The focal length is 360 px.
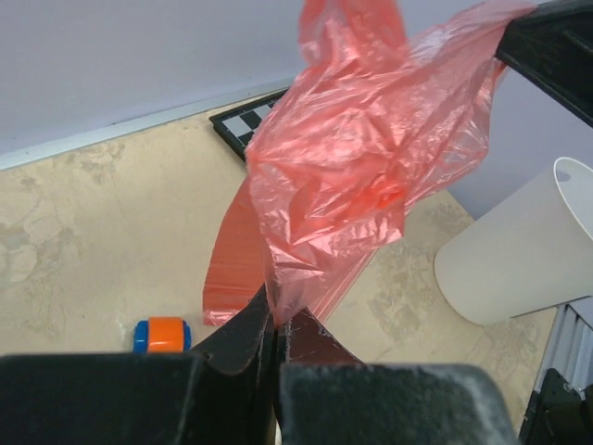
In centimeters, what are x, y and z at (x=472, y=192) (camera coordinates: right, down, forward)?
(37.3, -7.3, 78.9)

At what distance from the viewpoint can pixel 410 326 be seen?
0.556 meters

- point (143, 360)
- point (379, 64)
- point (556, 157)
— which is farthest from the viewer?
point (556, 157)

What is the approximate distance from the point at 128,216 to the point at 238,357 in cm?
43.3

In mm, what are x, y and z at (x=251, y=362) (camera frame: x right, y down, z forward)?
(-10, 26, 68)

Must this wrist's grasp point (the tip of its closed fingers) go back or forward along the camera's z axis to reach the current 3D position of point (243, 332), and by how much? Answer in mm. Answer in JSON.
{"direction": "back", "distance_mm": 59}

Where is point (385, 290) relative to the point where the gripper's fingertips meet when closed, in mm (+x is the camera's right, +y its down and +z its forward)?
(140, 79, 424)

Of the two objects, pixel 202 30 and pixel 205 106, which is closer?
pixel 202 30

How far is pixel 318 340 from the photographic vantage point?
0.085 m

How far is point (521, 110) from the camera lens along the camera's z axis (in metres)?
0.666

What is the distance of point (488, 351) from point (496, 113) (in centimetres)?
44.3

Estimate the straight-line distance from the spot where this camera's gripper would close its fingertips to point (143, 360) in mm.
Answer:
116

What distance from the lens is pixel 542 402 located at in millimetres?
579

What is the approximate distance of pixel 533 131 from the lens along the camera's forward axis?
66.8cm

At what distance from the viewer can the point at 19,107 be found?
16.20 inches

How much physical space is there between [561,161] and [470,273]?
0.212 meters

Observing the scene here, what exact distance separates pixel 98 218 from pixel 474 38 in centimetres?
42.8

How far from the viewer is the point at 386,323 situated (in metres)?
0.540

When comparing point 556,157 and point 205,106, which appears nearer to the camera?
point 205,106

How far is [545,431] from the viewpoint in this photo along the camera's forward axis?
0.549m

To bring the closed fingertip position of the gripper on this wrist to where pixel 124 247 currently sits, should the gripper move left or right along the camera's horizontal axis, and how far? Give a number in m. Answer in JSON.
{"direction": "left", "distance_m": 0.204}

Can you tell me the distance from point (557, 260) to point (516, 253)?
0.165 feet

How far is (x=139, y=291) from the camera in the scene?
41.2 centimetres

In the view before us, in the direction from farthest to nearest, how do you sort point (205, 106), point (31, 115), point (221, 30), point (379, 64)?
point (205, 106) > point (221, 30) > point (31, 115) > point (379, 64)

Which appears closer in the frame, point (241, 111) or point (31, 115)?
point (31, 115)

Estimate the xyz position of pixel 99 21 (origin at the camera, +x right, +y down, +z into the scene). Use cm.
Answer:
(-22.7, -22.8, 39.9)

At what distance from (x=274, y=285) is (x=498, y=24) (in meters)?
0.176
